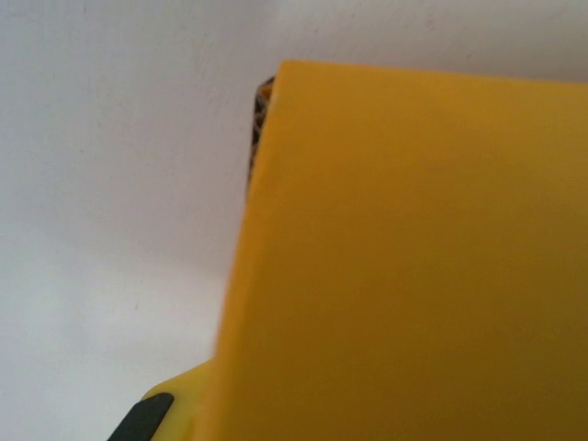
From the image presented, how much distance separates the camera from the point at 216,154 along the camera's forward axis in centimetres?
8.6

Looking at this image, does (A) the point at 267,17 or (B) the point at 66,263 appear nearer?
(A) the point at 267,17

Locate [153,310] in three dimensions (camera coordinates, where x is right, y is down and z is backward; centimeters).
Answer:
(-5.2, 3.4, -13.5)

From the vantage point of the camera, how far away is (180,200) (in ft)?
0.321

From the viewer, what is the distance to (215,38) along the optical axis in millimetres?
69

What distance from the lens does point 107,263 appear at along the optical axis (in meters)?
0.124

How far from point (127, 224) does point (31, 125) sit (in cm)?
3.5

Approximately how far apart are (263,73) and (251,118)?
10mm

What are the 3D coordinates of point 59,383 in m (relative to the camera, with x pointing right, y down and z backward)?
(-0.136, 0.096, -0.210)

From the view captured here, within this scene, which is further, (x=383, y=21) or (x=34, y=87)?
(x=34, y=87)

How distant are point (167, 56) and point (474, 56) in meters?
0.059

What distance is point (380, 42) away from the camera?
0.208ft

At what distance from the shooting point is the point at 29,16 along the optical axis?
0.246ft

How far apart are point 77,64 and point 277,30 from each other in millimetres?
47

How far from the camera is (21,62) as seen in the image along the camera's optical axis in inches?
3.25

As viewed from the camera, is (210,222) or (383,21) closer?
(383,21)

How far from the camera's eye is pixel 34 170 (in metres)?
0.103

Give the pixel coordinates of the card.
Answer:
(414, 276)
